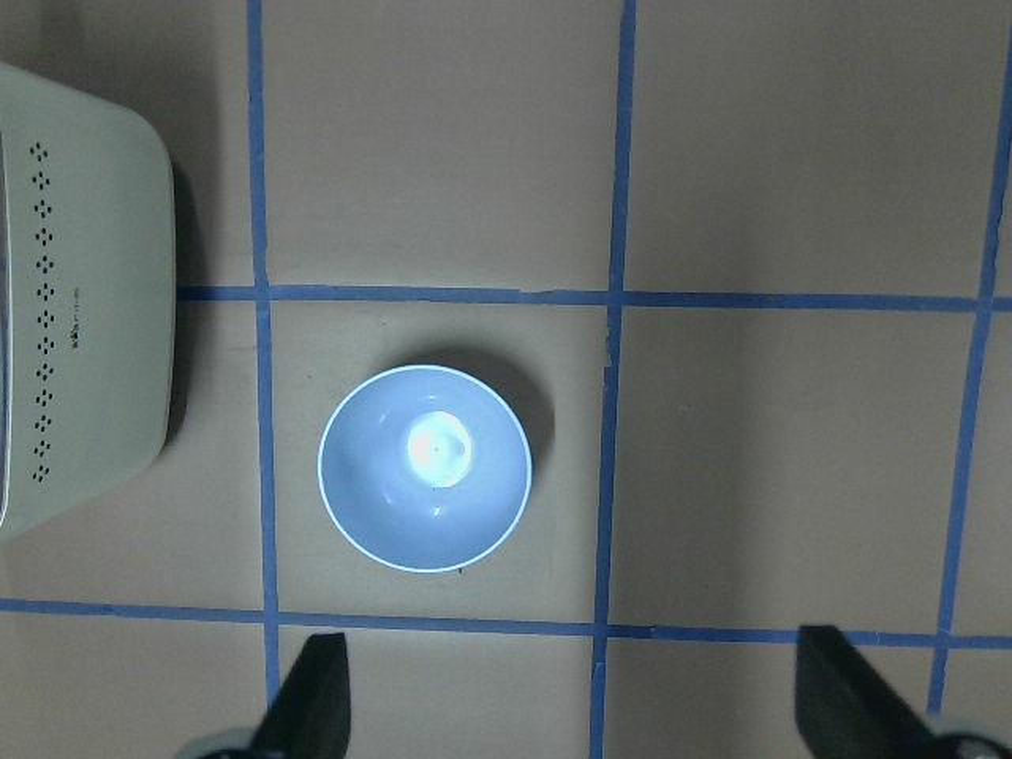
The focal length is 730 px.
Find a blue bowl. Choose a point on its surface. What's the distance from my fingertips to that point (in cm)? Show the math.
Where the fingertips would meet: at (567, 645), depth ≈ 16.0 cm
Blue bowl: at (422, 467), depth ≈ 49.1 cm
Forward = object depth - fingertip depth = 49.1 - 16.0 = 33.1 cm
Right of the fingertips ≈ -7.1 cm
Down from the fingertips ≈ -0.1 cm
Straight-line distance = sqrt(forward^2 + right^2 + down^2) = sqrt(33.1^2 + (-7.1)^2 + (-0.1)^2) = 33.9 cm
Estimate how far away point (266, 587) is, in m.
0.517
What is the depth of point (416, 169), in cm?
46.5
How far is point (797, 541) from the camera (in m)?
0.495
